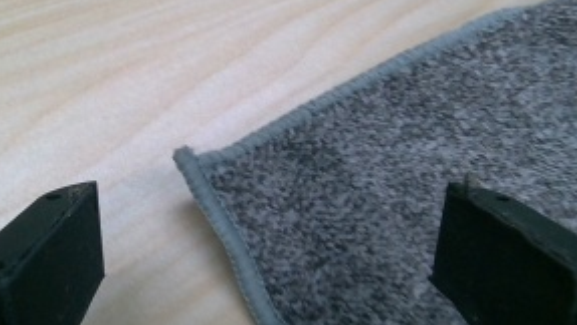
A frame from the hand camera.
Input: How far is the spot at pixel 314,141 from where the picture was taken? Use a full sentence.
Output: The camera's distance to the spot at pixel 314,141 comes out to 13.9 cm.
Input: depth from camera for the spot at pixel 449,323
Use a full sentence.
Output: The photo places the spot at pixel 449,323 at a depth of 10.3 cm.
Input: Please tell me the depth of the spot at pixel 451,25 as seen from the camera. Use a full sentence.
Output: In camera coordinates, the spot at pixel 451,25 has a depth of 18.4 cm.
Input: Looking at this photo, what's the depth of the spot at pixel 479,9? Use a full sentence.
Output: The spot at pixel 479,9 has a depth from the camera of 19.2 cm.
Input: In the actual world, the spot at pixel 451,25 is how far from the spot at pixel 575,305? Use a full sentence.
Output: The 3D distance between the spot at pixel 451,25 and the spot at pixel 575,305 comes to 14.0 cm.
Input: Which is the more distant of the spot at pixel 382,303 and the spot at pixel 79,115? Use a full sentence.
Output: Checking the spot at pixel 382,303 against the spot at pixel 79,115, the farther from the camera turns out to be the spot at pixel 79,115.
